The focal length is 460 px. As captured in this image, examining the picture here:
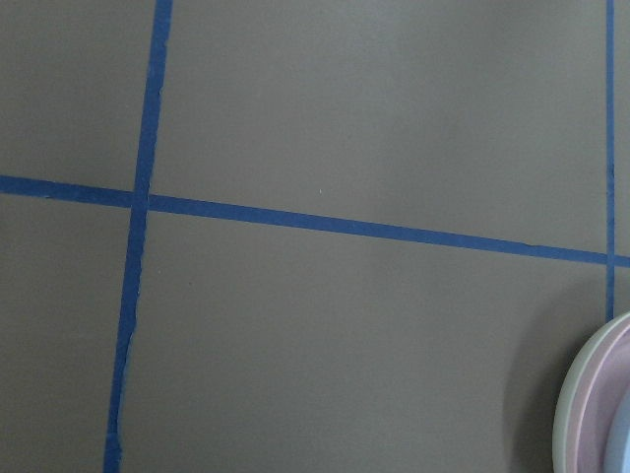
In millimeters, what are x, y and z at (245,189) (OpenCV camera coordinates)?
(-45, -32, 298)

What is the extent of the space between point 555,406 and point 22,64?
1.478 feet

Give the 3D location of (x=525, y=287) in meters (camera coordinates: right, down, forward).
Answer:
(0.171, 0.039, 0.374)

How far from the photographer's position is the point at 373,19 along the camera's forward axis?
13.36 inches

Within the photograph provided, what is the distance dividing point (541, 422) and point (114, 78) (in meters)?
0.403

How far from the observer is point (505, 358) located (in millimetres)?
363

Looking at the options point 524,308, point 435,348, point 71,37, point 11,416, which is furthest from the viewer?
point 524,308

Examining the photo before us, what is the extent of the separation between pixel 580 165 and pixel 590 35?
4.89 inches

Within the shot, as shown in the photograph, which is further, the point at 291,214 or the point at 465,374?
the point at 465,374

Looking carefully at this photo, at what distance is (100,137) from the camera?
269mm

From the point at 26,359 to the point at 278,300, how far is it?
0.477ft

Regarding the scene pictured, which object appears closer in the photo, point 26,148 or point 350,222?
point 26,148

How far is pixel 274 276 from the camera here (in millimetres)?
301

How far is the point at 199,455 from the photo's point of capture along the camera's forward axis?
0.278m

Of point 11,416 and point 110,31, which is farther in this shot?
point 110,31

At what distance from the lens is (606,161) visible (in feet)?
1.369

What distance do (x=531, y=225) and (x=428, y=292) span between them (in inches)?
4.50

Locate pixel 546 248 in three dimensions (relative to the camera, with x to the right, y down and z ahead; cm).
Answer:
(19.4, 0.8, 38.5)

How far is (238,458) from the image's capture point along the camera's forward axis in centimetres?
28.6

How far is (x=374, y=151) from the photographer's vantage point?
33.3cm

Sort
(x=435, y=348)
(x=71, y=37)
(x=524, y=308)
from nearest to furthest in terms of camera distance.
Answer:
(x=71, y=37) < (x=435, y=348) < (x=524, y=308)

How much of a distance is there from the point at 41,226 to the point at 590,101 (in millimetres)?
449

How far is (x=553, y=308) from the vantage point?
384 millimetres
